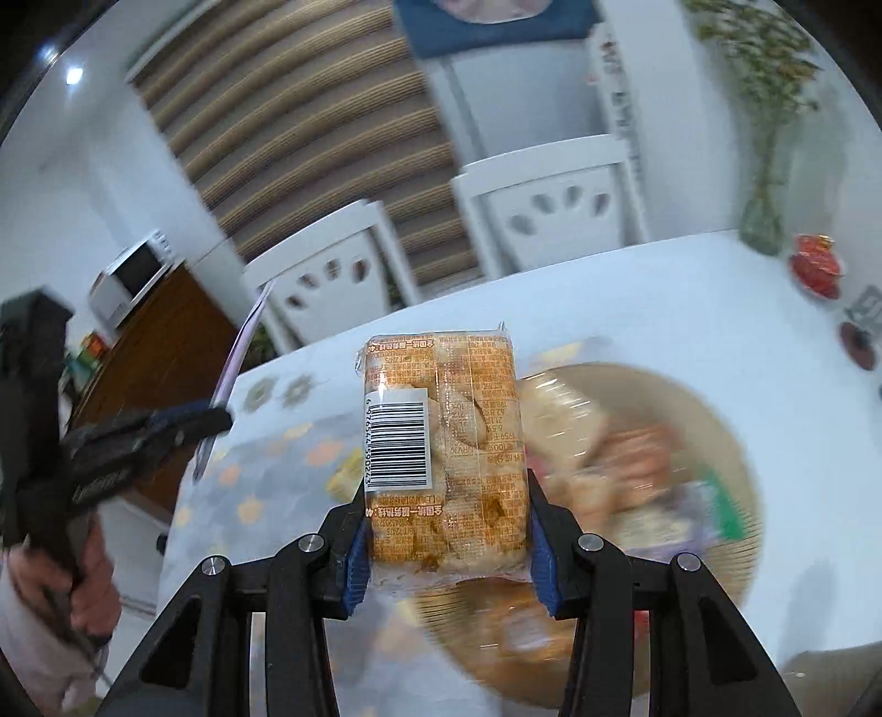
Q1. how long the white barcode label in real life
Answer in centimeters.
A1. 3 cm

Q2. If you measured from the camera, would the white barcode label or the round woven wicker basket be closer?
A2. the white barcode label

Q3. I'm about to grab the white barcode label. How wide is it, in centimeters?
A3. 2 cm

